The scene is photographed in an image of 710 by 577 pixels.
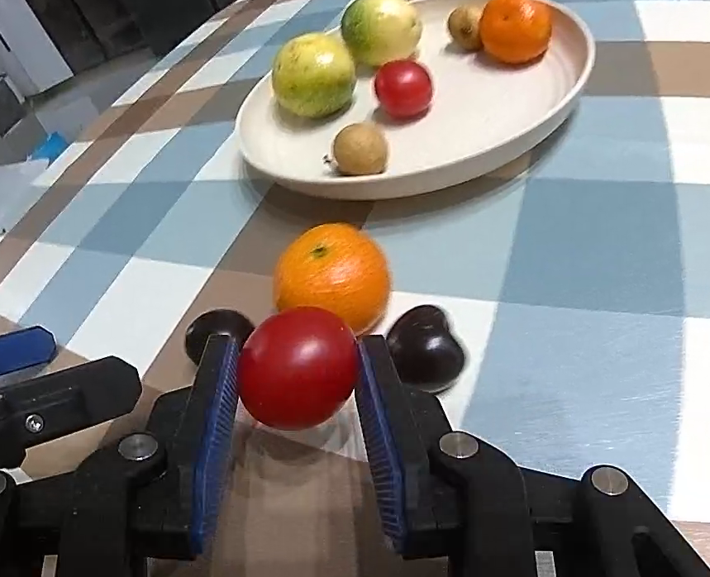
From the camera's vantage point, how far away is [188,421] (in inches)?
3.36

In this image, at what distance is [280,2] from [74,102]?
8.444 feet

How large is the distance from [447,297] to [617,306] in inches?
2.37

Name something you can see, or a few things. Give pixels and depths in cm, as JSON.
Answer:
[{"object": "cream plate", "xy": [514, 146], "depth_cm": 18.3}, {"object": "red tomato", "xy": [300, 367], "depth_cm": 11.3}]

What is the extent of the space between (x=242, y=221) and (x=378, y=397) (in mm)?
171

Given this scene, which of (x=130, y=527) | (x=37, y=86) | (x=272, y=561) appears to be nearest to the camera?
(x=130, y=527)

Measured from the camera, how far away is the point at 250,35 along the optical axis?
0.463 meters

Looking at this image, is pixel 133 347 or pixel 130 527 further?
pixel 133 347

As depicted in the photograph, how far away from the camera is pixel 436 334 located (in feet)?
0.476

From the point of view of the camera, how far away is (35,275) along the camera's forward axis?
291mm

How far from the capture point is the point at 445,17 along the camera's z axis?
0.977 feet

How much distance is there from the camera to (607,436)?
127 millimetres

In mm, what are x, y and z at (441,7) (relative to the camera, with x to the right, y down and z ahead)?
(63, -184, 297)

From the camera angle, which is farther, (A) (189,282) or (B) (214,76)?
(B) (214,76)

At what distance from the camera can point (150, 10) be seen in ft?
6.445

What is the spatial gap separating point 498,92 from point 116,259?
0.230 m

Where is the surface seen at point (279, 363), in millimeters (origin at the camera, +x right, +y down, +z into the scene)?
(-17, 17, 113)

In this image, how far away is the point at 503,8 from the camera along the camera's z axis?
0.235 metres
